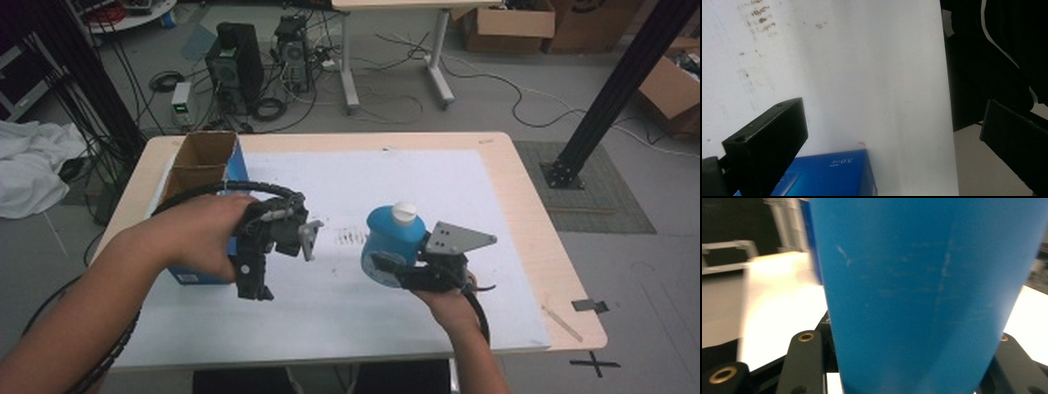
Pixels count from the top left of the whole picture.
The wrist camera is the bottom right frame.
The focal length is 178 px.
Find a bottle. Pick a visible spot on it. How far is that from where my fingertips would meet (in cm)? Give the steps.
Where the fingertips would meet: at (888, 306), depth ≈ 11.2 cm
Bottle: at (922, 291), depth ≈ 4.3 cm
Ahead = object depth - fingertip depth = 4.3 - 11.2 = -6.9 cm
Right of the fingertips ≈ 0.3 cm
Down from the fingertips ≈ -0.8 cm
Straight-line distance = √(ahead² + right² + down²) = √((-6.9)² + 0.3² + (-0.8)²) = 7.0 cm
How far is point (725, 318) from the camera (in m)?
1.29
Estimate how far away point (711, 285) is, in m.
1.65
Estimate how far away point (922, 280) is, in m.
0.04
